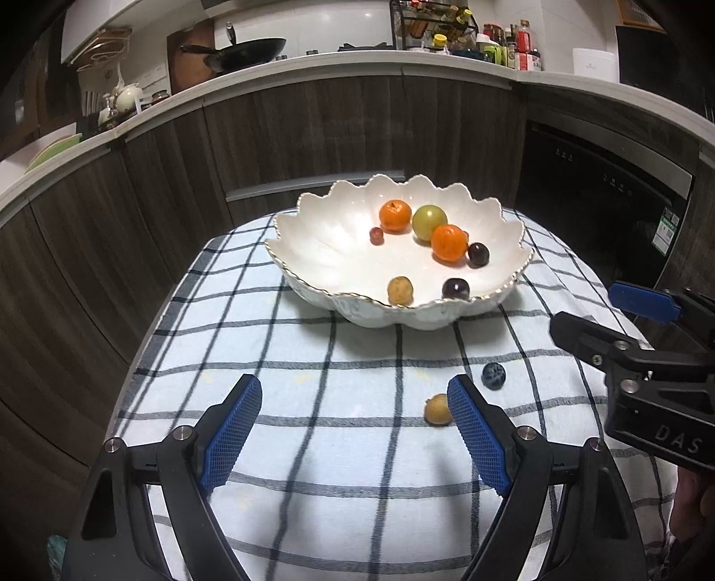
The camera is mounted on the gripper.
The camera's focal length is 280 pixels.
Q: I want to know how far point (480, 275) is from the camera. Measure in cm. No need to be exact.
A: 29 cm
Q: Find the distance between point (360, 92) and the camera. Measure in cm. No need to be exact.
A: 60 cm
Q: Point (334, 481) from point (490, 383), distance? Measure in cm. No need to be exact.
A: 14 cm
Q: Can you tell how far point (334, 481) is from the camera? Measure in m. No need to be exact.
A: 0.16 m
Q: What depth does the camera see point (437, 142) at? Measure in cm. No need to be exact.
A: 71 cm
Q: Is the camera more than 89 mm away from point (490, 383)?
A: Yep
